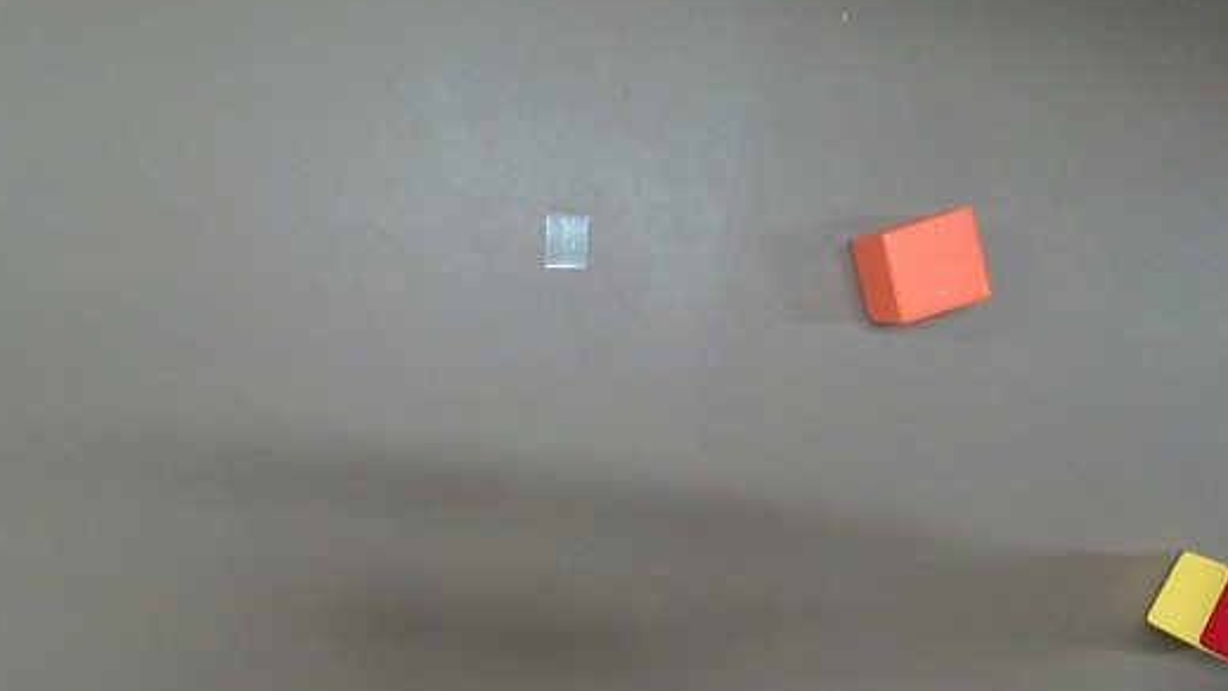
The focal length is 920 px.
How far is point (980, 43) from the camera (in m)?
0.507
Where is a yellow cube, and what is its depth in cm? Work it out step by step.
Pixel: (1188, 597)
Opposite edges: (1176, 634), (1205, 556)
Apparent span = sqrt((1205 - 1176)^2 + (634 - 556)^2) = 83 px
Actual span ≈ 4.9 cm
Depth = focal length * actual span / apparent span = 920 * 4.9 / 83 = 54.3 cm
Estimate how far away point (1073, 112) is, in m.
0.513
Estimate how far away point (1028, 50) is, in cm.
50.8
